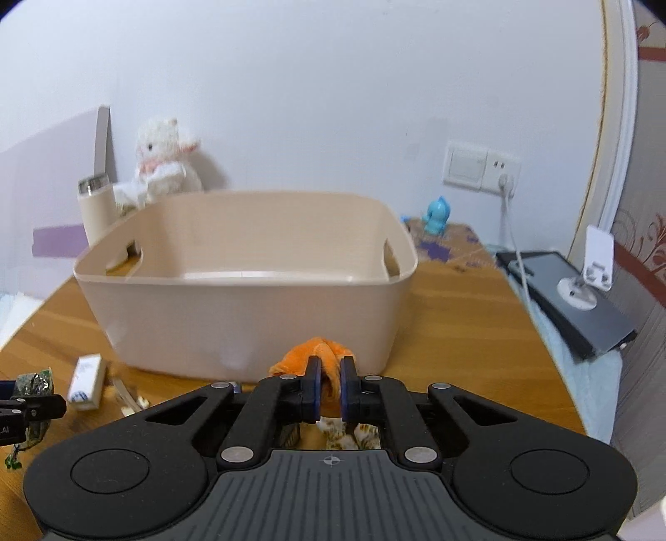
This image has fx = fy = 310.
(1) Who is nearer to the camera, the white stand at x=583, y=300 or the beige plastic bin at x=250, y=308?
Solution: beige plastic bin
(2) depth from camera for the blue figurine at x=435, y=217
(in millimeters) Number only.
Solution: 550
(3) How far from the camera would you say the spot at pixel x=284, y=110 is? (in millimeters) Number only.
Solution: 532
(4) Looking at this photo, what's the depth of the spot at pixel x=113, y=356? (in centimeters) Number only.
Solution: 27.3
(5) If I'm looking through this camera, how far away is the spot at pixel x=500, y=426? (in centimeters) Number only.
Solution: 6.3
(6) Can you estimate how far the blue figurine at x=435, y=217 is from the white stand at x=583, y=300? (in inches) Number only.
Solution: 13.5
